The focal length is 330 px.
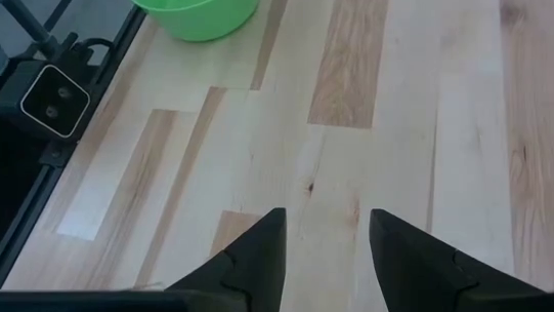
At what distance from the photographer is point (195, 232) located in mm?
226

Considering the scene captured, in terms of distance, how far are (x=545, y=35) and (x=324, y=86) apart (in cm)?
16.9

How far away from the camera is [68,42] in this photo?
286mm

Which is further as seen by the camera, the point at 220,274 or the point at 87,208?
the point at 87,208

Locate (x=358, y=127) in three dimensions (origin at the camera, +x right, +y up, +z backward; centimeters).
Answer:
(5.9, 2.0, -23.6)

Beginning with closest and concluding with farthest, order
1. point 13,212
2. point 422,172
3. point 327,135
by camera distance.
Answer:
point 422,172, point 327,135, point 13,212

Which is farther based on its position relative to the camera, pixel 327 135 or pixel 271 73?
pixel 271 73

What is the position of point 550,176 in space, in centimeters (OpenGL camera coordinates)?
(16.7, -1.2, -19.2)

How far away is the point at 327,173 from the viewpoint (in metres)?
0.225

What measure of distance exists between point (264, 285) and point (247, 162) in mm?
174

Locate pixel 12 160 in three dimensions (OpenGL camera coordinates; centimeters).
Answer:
(-22.2, -0.4, -29.2)

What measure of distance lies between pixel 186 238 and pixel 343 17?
220 millimetres

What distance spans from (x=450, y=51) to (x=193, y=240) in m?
0.234

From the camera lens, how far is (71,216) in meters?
0.254

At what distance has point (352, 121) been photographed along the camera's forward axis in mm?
240

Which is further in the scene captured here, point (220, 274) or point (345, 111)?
point (345, 111)

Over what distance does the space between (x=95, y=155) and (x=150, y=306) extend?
0.896 feet

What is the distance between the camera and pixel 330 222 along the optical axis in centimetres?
20.9

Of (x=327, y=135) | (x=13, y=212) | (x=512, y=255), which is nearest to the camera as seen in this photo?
(x=512, y=255)

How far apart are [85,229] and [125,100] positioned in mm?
113

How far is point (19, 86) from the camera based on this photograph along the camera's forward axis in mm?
248

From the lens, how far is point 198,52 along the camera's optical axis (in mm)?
306

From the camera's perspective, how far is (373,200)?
0.687 ft
